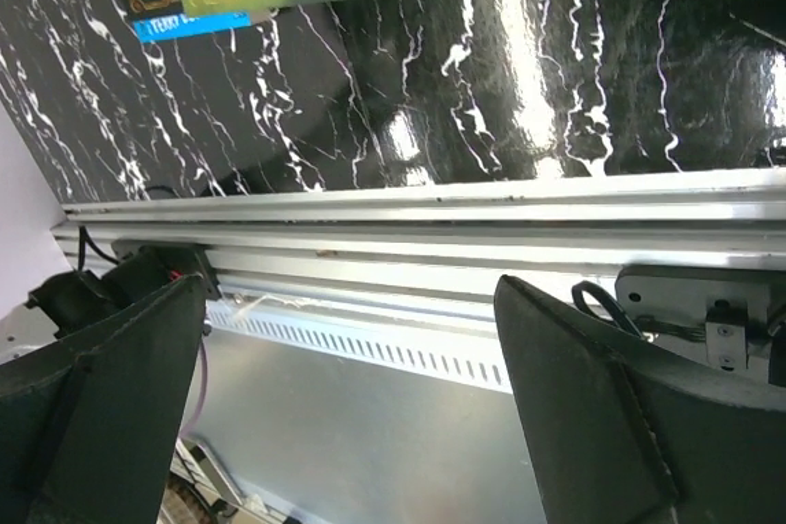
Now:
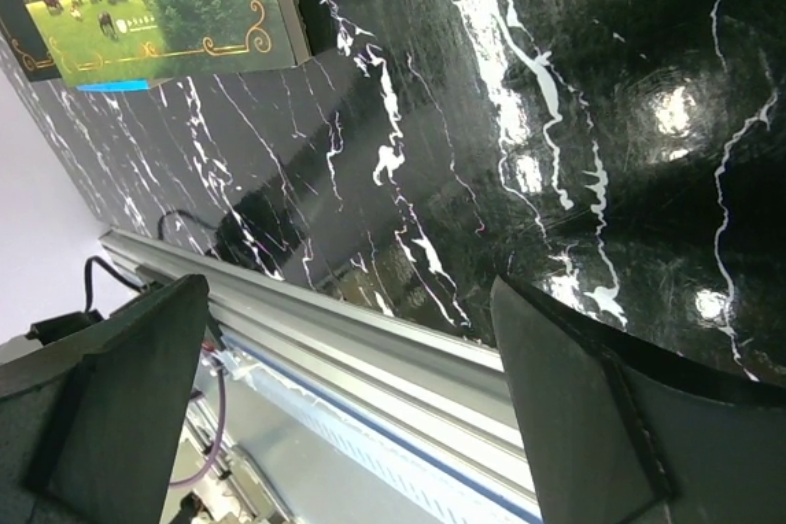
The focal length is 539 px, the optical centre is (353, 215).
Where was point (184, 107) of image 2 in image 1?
[257, 48]
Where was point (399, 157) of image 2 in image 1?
[467, 50]
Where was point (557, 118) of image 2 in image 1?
[578, 5]
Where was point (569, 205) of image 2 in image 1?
[581, 57]
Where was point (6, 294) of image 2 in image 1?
out of view
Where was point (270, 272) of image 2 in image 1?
[310, 186]
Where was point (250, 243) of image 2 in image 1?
[294, 164]
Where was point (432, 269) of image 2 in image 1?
[477, 131]
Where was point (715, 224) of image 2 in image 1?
[657, 49]
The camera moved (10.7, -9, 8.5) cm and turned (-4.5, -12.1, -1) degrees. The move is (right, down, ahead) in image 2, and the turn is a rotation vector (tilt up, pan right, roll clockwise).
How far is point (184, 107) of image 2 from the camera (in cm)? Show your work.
In image 1: (257, 48)
Lens distortion: small
Corrected for the turn = (257, 48) rotated by (4.5, 12.1, 1) degrees = (374, 2)
Parallax in x = 374 − 184 = 190 px
Pixels from centre = 374 − 353 = 21 px
Depth = (focal length × move right − pixels from centre × move ahead) / parallax = (539 × 10.7 − 21 × 8.5) / 190 = (5767.3 − 178.5) / 190 = 5588.8 / 190 = 29.4 cm
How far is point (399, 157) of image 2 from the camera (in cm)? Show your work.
In image 1: (467, 50)
Lens distortion: small
Corrected for the turn = (467, 50) rotated by (4.5, 12.1, 1) degrees = (603, -9)
Parallax in x = 603 − 399 = 204 px
Pixels from centre = 603 − 353 = 250 px
Depth = (focal length × move right − pixels from centre × move ahead) / parallax = (539 × 10.7 − 250 × 8.5) / 204 = (5767.3 − 2125) / 204 = 3642.3 / 204 = 17.9 cm
